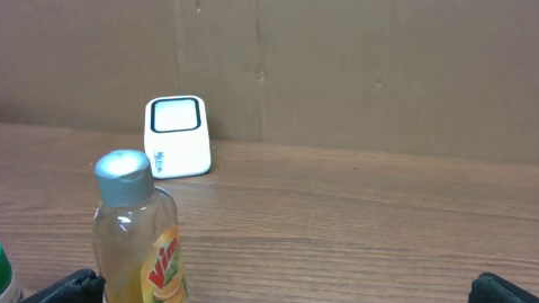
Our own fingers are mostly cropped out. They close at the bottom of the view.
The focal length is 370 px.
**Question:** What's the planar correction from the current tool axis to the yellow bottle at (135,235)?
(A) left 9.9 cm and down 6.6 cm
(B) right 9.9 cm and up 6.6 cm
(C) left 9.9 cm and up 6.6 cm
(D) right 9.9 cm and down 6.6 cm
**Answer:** A

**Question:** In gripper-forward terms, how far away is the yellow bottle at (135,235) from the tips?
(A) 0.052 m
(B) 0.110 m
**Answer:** B

